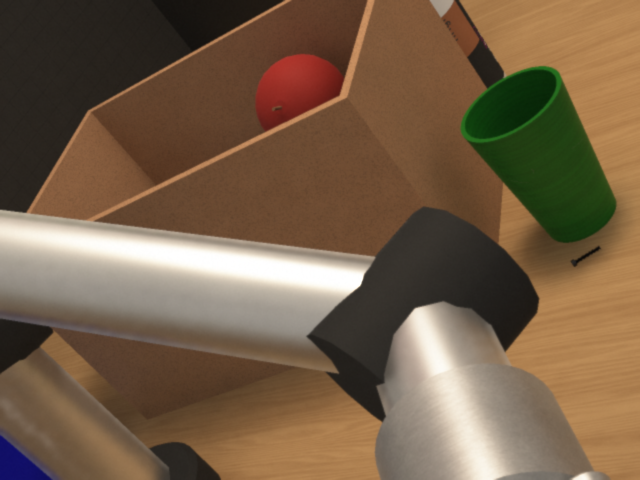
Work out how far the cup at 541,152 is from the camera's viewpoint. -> 62 centimetres
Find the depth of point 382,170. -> 63 centimetres
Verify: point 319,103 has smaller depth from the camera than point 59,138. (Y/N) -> Y
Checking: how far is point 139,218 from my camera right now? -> 68 centimetres
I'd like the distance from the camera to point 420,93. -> 69 centimetres
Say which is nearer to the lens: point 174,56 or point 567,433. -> point 567,433
